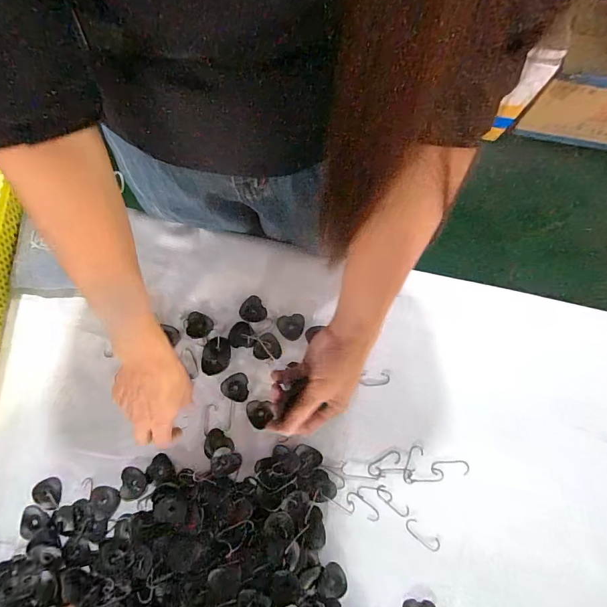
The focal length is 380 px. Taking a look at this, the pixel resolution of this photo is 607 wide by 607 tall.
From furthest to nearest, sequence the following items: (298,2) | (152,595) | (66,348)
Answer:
(66,348), (152,595), (298,2)

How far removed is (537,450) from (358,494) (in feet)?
0.738

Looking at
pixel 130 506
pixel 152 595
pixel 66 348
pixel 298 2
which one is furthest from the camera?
pixel 66 348

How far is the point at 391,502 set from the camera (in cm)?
46.0

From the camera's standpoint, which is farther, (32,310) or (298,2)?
(32,310)

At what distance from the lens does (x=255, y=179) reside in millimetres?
370

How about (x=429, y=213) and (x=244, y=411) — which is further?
(x=244, y=411)

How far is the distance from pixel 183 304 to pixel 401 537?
0.391 m

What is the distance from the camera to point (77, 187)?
0.919ft

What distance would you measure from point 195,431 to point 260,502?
113 millimetres

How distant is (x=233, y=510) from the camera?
427mm

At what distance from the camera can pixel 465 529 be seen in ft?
1.516

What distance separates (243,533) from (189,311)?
0.276 meters

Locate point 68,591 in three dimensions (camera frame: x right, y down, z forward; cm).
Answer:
(-26.2, 32.1, 38.4)

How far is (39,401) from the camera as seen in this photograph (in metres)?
0.452

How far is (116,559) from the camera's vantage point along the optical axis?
397 mm

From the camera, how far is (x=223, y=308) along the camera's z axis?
50.1 centimetres

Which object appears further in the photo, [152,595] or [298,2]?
[152,595]

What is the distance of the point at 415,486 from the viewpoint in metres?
0.468

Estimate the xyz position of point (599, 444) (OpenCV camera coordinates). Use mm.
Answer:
(349, 171, 496)

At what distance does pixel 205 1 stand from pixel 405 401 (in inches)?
17.71

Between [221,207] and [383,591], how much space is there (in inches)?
18.79

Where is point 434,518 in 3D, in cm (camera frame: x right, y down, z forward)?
(15.1, 25.6, 46.1)
